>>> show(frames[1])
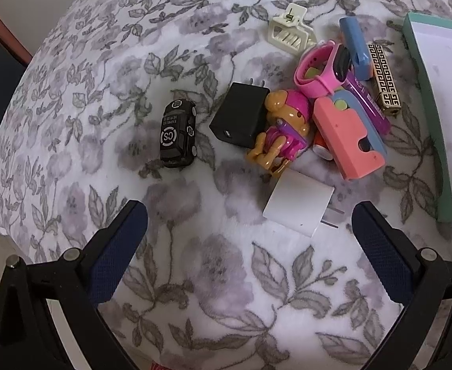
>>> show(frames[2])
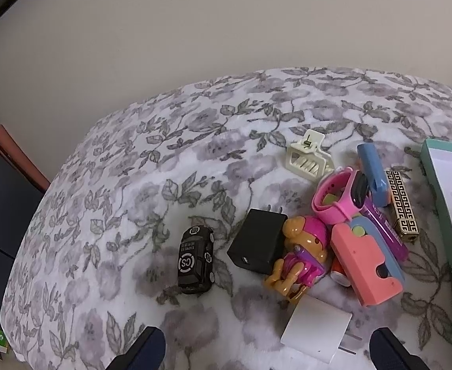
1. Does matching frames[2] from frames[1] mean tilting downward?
no
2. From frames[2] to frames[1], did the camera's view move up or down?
down
